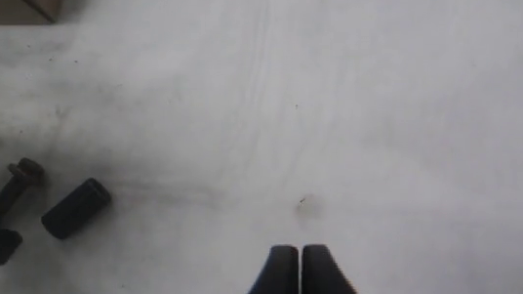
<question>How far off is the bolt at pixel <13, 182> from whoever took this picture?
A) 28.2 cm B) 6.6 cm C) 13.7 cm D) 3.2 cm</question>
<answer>A) 28.2 cm</answer>
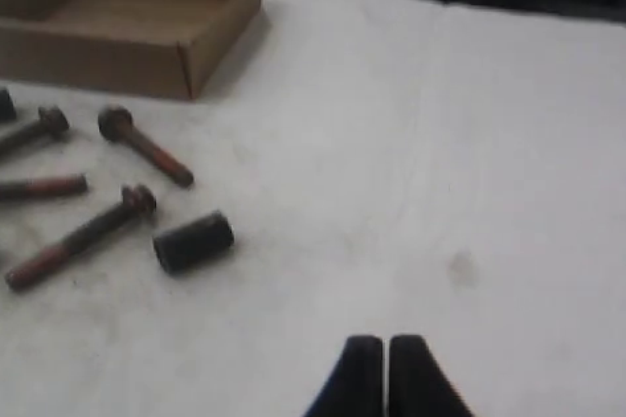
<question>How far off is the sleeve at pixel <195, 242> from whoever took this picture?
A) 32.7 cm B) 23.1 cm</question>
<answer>A) 32.7 cm</answer>
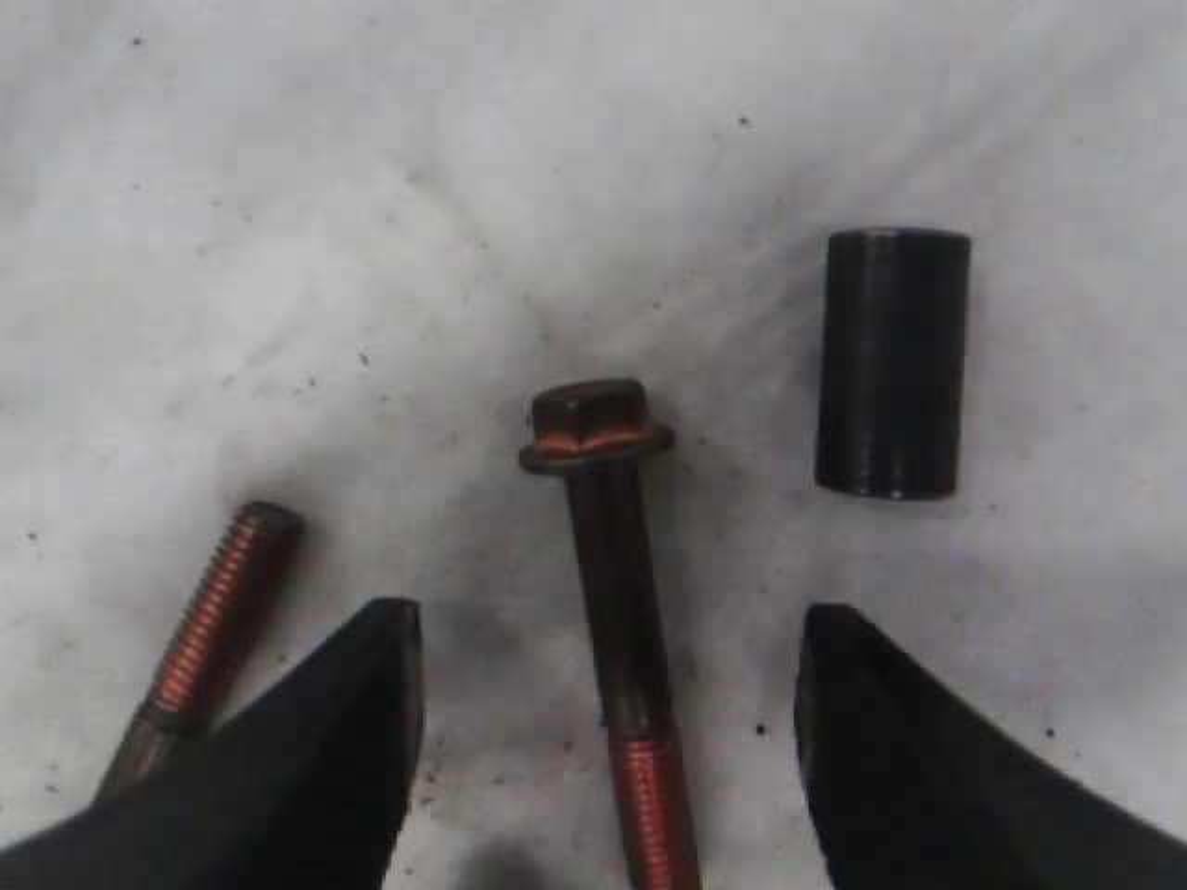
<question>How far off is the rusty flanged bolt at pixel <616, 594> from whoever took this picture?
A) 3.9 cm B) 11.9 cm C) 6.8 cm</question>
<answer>B) 11.9 cm</answer>
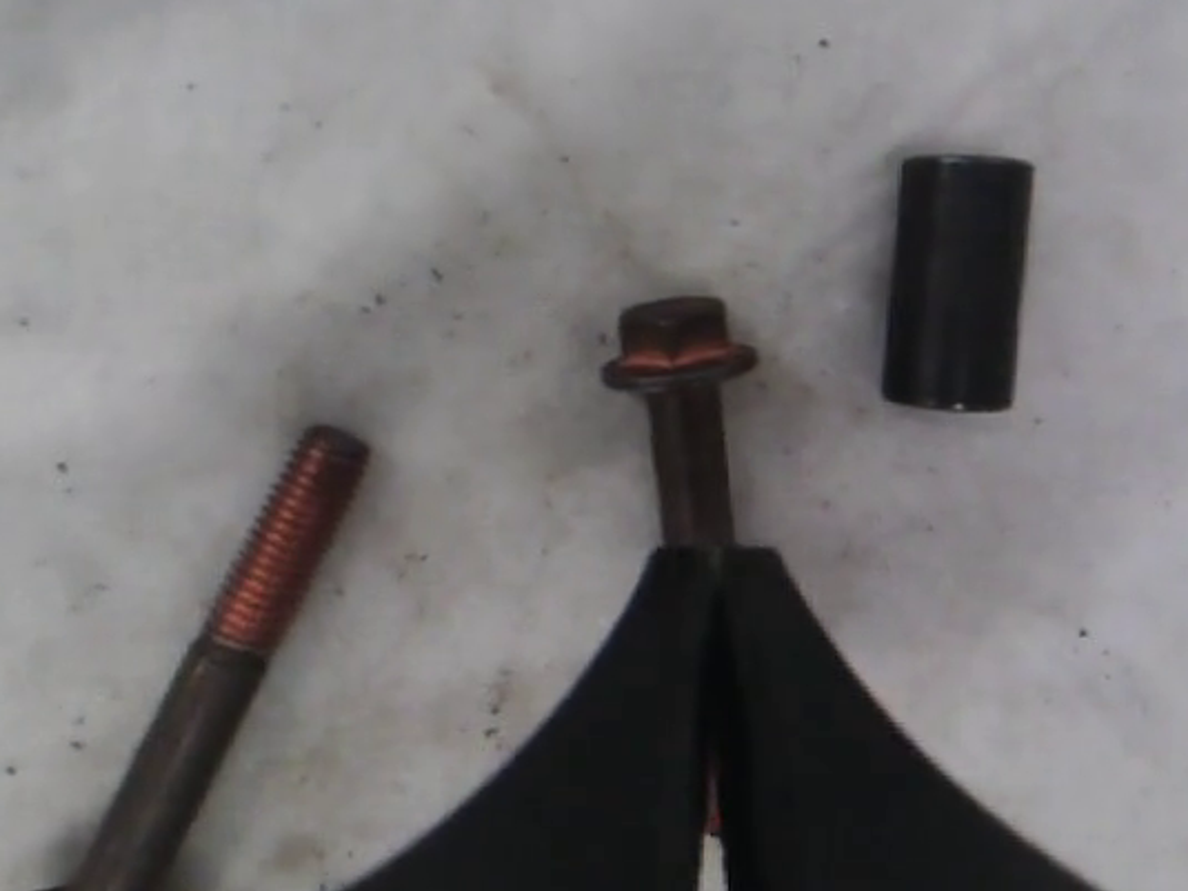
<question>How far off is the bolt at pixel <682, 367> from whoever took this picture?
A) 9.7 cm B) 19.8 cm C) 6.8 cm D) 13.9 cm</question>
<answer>D) 13.9 cm</answer>
